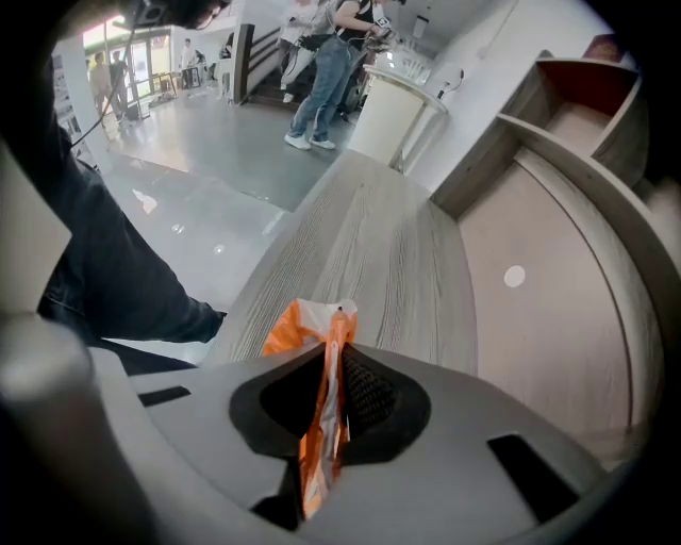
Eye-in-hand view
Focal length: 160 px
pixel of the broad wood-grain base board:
(372, 246)
